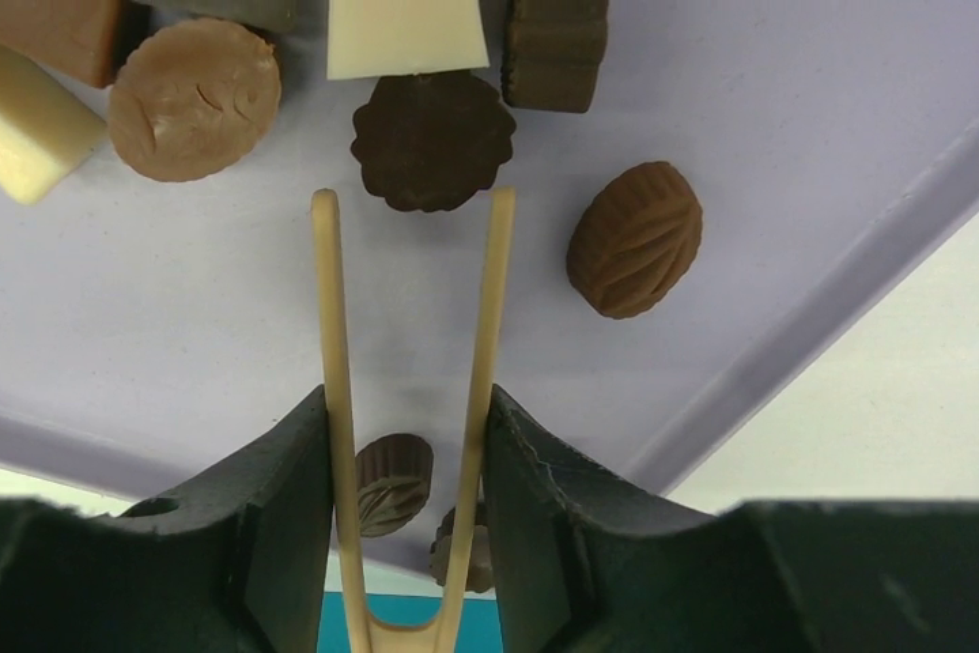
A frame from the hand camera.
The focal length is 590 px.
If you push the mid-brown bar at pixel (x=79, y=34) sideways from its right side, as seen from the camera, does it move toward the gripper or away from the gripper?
away from the gripper
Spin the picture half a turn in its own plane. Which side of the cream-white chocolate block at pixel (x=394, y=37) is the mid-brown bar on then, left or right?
right
